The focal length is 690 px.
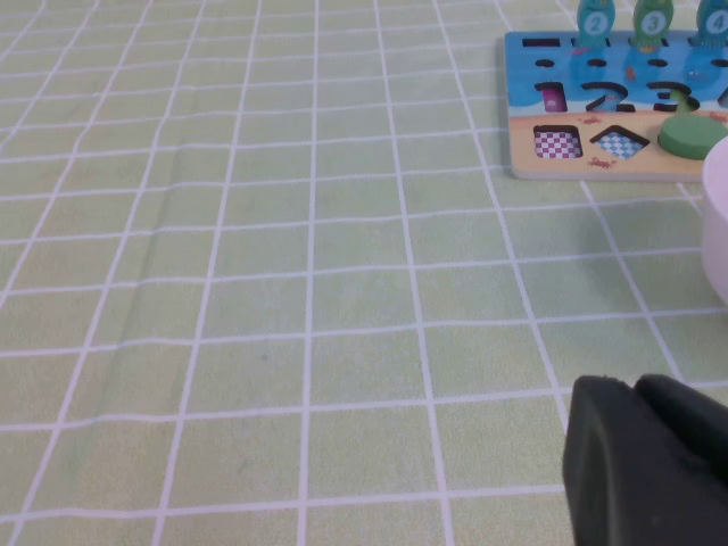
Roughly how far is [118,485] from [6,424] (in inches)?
2.39

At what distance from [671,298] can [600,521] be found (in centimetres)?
22.7

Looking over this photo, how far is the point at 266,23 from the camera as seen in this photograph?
562mm

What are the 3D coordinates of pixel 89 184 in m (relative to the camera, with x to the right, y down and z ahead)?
(-0.157, -0.054, 0.397)

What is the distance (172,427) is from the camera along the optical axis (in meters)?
0.27

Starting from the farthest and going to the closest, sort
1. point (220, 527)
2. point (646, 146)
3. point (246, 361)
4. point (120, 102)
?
point (120, 102)
point (646, 146)
point (246, 361)
point (220, 527)

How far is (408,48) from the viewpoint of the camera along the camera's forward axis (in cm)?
50.7

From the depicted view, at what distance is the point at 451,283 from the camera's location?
318 mm

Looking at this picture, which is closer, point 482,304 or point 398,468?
point 398,468

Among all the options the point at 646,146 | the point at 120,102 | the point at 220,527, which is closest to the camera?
the point at 220,527

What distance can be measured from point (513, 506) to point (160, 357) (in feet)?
0.51

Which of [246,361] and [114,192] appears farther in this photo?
[114,192]

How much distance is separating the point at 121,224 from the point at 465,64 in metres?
0.26

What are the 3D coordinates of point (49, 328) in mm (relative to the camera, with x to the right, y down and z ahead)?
(-143, 22, 315)

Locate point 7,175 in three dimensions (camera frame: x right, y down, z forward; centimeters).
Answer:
(-21.1, -6.1, 41.1)

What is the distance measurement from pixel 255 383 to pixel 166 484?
0.05 metres

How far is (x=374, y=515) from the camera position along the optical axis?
0.24 meters

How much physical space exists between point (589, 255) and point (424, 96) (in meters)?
0.18

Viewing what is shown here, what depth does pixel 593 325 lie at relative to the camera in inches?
11.59

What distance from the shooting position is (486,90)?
0.45 meters

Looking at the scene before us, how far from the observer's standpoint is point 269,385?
283mm

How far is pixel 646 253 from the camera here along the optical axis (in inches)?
12.76
